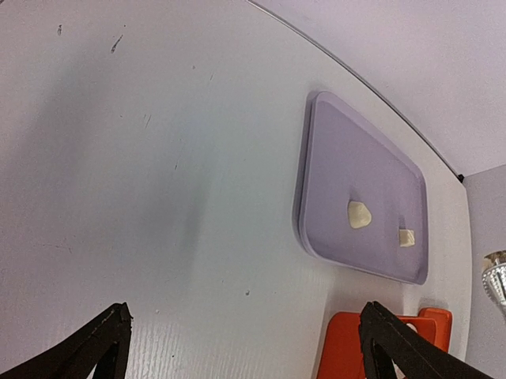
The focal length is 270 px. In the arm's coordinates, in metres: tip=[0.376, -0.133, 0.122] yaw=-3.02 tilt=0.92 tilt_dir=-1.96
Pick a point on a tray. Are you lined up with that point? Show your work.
Tray: pixel (356, 158)
Spot straight below the gripper: (163, 296)
Error right in the picture ≈ 0.240 m
Error up in the picture ≈ 0.166 m
Picture right, in the arm's axes = (cos(yaw), sin(yaw)) = (cos(-3.02), sin(-3.02)) = (-0.993, -0.121)
Picture up, in the arm's axes = (-sin(yaw), cos(yaw)) = (0.121, -0.993)
Move = error right × picture right + error up × picture up = 0.240 × (-0.993, -0.121) + 0.166 × (0.121, -0.993) = (-0.218, -0.194) m
Goal = tip + move = (0.376, -0.133) + (-0.218, -0.194) = (0.158, -0.327) m
Distance to move = √((-0.218)² + (-0.194)²) = 0.292 m
Lined up (within 0.02 m)? 0.292 ≥ 0.02, so no
